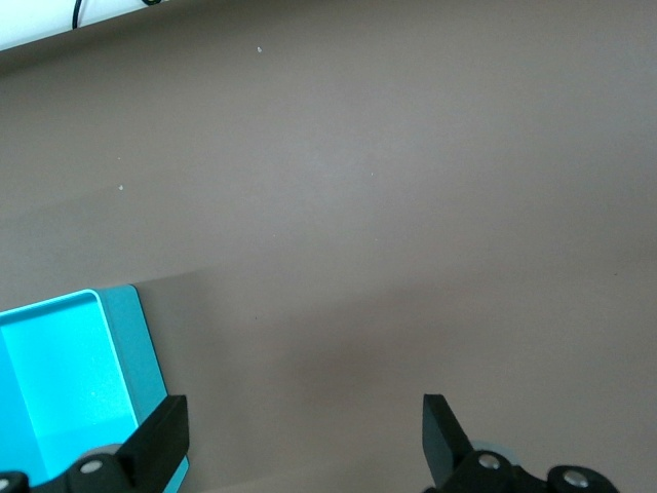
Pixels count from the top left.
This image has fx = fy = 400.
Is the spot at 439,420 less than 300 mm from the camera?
Yes
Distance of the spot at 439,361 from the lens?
Roughly 588 mm
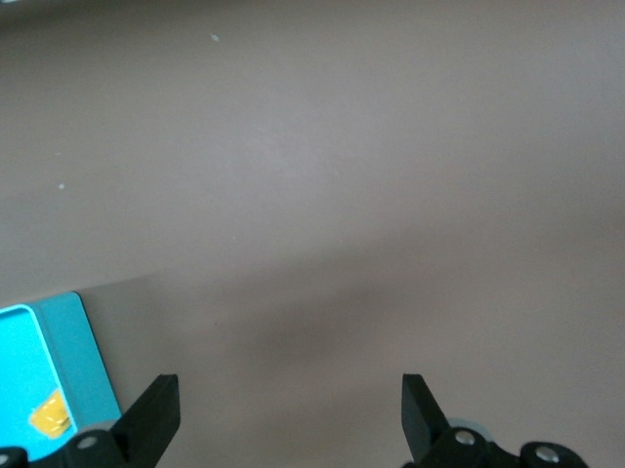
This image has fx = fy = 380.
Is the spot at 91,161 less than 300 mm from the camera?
No
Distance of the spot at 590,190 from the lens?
Roughly 537 mm
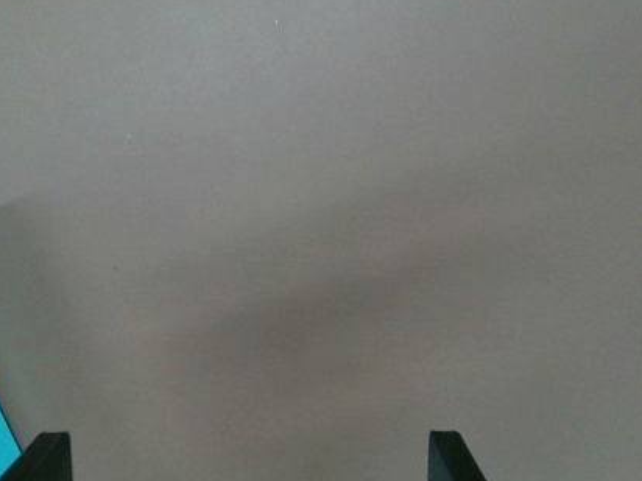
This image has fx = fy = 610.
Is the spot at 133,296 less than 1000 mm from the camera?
Yes
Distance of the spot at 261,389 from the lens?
Roughly 600 mm
